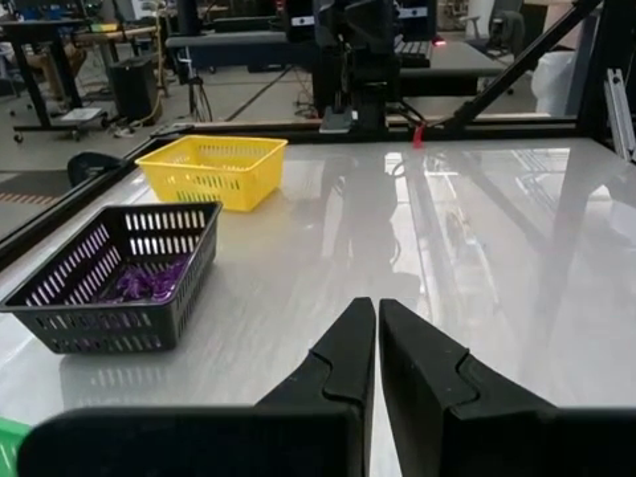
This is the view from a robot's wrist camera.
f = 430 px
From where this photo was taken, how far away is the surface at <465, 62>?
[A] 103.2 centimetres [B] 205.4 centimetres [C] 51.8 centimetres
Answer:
A
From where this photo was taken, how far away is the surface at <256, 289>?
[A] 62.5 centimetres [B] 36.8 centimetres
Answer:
B
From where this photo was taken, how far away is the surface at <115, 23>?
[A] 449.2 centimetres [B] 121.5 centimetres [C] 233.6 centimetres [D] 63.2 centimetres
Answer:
A
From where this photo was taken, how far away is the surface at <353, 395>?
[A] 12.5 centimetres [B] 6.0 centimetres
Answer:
B
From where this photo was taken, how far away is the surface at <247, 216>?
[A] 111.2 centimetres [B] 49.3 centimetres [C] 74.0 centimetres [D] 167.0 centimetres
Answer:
B
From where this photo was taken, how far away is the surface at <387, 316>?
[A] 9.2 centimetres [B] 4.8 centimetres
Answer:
A
